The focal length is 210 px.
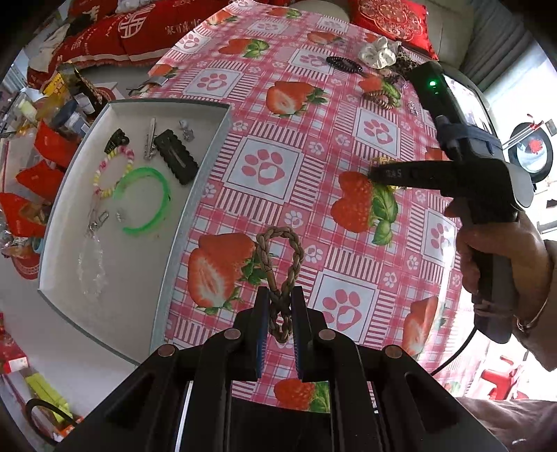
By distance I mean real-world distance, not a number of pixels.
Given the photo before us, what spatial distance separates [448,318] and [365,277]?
0.164 m

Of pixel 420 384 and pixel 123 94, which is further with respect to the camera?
pixel 123 94

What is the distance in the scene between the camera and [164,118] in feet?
0.728

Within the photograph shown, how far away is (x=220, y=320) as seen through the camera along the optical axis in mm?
198

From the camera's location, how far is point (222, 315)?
7.85 inches

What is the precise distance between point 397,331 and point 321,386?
109 mm

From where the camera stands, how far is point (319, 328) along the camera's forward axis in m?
0.086

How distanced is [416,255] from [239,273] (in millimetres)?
212

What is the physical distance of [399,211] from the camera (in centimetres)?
23.7

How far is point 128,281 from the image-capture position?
7.33 inches

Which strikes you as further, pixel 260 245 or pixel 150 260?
pixel 150 260

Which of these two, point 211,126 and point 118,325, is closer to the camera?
point 118,325

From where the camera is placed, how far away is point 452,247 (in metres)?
0.238

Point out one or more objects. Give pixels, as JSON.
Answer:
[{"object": "white tray", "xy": [70, 243]}, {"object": "black coil hair tie", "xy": [343, 64]}, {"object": "brown braided cord bracelet", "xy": [282, 257]}, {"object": "white scrunchie", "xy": [377, 50]}, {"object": "green bangle", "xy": [146, 201]}, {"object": "brown coil hair tie", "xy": [379, 99]}]

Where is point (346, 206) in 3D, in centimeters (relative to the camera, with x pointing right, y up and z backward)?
(7.3, 3.4, -23.0)

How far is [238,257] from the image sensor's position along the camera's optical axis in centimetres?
20.9

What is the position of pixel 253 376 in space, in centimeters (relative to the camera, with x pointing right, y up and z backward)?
(-1.0, -5.0, -6.6)

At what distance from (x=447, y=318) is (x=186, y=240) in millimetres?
351
